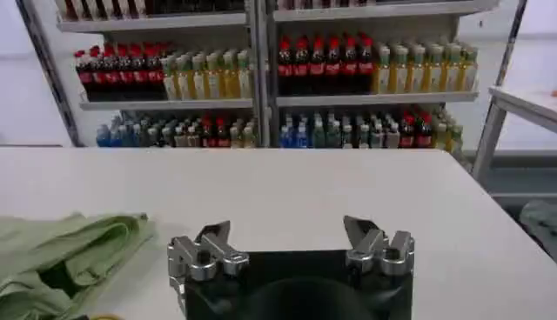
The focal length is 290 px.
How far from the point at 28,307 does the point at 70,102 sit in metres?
2.319

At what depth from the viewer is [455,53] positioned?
1.210 meters

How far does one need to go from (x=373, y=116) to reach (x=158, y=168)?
3.826ft

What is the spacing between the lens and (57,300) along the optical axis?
31.4cm

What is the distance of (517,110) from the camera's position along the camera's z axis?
3.207 feet

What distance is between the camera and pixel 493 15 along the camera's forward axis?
152.8 cm

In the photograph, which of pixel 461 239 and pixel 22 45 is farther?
pixel 22 45

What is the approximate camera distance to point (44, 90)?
6.805ft

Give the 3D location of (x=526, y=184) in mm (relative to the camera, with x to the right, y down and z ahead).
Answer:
(1614, 125, 1878)

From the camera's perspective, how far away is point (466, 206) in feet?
1.477

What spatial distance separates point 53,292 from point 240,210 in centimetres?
24.7

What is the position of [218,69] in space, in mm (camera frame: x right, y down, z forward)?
(-295, -452, 1346)

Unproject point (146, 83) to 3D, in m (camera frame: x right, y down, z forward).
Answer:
(-0.652, -0.394, 1.380)

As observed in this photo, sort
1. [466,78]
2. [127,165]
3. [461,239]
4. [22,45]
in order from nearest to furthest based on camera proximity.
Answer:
[461,239]
[127,165]
[466,78]
[22,45]

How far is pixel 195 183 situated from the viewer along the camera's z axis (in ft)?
1.790

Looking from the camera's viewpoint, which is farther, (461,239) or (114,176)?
(114,176)

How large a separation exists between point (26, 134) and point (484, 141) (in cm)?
304.7

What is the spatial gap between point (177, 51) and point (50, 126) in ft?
4.733

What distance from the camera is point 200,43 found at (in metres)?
1.536

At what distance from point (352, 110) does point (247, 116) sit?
0.568 meters

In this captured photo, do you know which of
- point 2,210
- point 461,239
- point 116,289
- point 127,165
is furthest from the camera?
point 127,165

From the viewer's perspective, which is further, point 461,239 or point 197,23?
point 197,23

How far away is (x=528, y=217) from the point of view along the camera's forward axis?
1.109m
